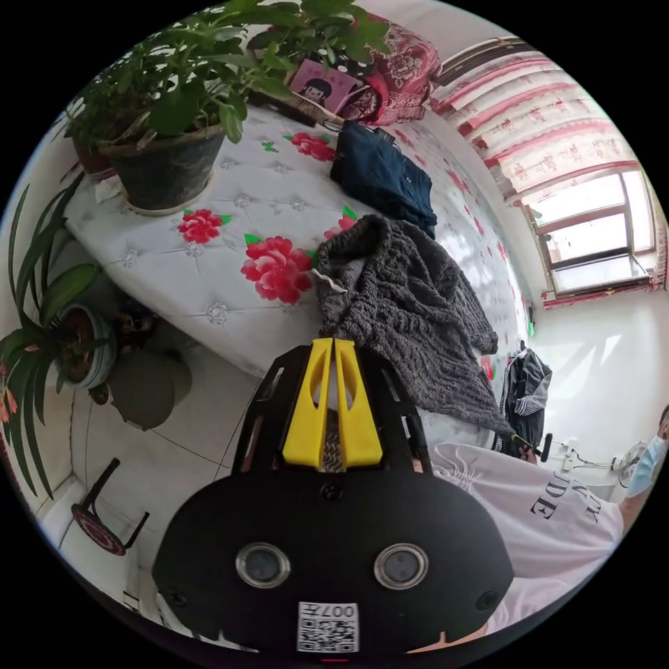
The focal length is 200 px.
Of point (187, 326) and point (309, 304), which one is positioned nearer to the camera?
point (187, 326)

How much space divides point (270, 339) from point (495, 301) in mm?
1356

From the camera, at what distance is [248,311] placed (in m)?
0.318

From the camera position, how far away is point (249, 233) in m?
0.332

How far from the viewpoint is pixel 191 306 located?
10.68 inches

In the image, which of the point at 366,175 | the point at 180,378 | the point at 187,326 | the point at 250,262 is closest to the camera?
the point at 187,326

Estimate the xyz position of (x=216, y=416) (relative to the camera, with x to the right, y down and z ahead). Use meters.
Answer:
(-0.716, 0.457, 0.982)

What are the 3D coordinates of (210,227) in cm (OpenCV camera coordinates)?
(-24.1, -21.4, 29.2)

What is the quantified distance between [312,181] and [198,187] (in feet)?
0.954

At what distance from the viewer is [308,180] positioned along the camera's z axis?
0.405 meters

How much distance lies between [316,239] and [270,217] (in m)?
0.113

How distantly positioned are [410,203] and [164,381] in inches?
40.67

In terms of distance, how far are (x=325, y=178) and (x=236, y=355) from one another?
50.5 centimetres

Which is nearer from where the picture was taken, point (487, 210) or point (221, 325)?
point (221, 325)

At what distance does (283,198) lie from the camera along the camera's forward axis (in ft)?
1.219

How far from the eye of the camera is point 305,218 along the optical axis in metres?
0.395

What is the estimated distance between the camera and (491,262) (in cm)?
109.8

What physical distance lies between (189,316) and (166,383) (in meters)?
0.526

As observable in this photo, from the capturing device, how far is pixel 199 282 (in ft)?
0.913

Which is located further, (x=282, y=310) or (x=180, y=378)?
(x=180, y=378)

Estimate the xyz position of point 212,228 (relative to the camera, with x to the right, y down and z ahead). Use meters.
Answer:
(-0.238, -0.213, 0.294)

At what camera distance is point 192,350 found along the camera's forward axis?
3.169ft

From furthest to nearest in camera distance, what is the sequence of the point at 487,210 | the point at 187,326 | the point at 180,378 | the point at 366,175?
the point at 487,210, the point at 180,378, the point at 366,175, the point at 187,326
